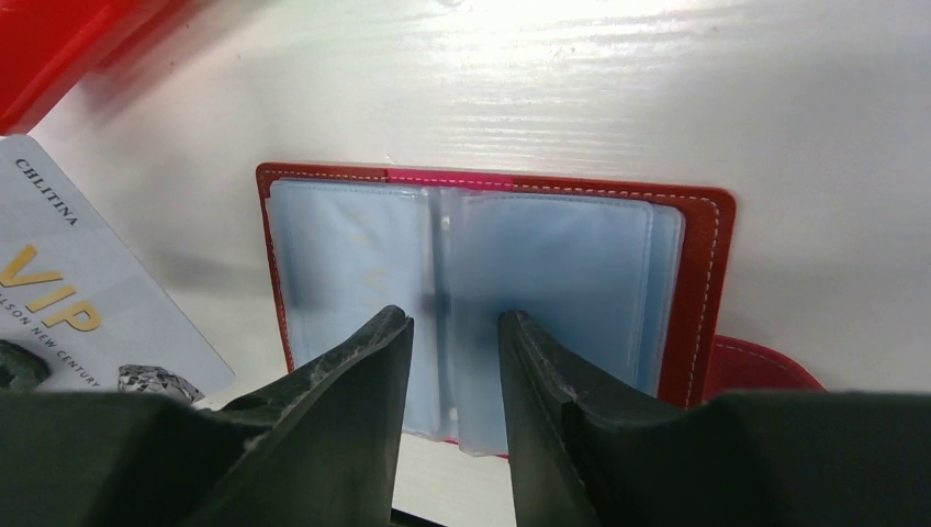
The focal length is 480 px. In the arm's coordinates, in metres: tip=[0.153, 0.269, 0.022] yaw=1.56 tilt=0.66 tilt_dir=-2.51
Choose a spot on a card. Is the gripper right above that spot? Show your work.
Card: pixel (91, 317)
Going straight down, the gripper lands at: (464, 309)
Error right in the image ≈ -0.082 m
Error up in the image ≈ 0.009 m
Image right, in the arm's axes = (cos(yaw), sin(yaw)) = (cos(1.56), sin(1.56)) = (0.011, 1.000)
Image up, in the arm's axes = (-sin(yaw), cos(yaw)) = (-1.000, 0.011)
Move = error right × image right + error up × image up = -0.082 × (0.011, 1.000) + 0.009 × (-1.000, 0.011) = (-0.010, -0.082) m
Goal = tip + move = (0.153, 0.269) + (-0.010, -0.082) = (0.143, 0.187) m
Length of the move = √((-0.010)² + (-0.082)²) = 0.083 m
Lined up (within 0.02 m)? 0.083 ≥ 0.02, so no
